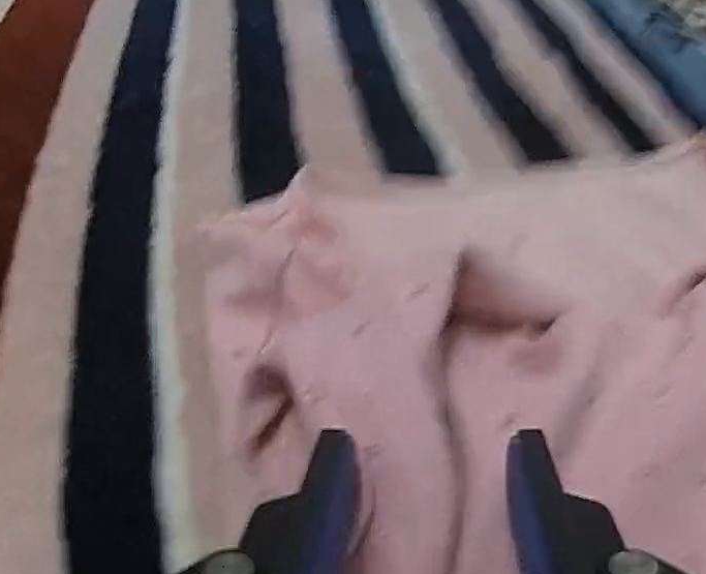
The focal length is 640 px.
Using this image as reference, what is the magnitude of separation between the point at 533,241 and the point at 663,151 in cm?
12.5

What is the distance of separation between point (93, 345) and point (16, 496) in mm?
63

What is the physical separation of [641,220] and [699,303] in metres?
0.084

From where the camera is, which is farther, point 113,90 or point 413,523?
point 113,90

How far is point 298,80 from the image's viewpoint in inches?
13.68

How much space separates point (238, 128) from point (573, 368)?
21.0cm

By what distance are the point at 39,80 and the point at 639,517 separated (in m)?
0.375

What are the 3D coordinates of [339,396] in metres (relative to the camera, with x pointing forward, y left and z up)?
(0.180, 0.004, -0.031)

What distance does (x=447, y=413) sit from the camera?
17.4cm

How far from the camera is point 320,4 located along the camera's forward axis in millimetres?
419

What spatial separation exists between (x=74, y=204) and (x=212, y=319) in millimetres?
103

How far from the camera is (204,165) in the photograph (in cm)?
29.0

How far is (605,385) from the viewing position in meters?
0.175

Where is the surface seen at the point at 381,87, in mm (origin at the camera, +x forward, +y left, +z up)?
(348, -15, 113)

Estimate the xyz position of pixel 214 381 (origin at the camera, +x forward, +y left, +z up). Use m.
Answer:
(0.211, 0.047, -0.032)

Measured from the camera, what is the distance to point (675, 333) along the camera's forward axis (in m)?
0.187

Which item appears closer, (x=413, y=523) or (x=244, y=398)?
(x=413, y=523)

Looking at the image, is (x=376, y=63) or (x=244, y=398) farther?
(x=376, y=63)

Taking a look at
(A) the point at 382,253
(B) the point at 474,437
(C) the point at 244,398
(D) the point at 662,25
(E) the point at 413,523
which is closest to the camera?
(E) the point at 413,523

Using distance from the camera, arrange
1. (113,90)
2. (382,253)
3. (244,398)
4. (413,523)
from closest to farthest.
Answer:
(413,523) → (244,398) → (382,253) → (113,90)

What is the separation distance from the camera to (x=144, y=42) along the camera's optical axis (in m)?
0.369

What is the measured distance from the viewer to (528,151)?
1.029 feet

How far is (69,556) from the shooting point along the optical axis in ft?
0.540
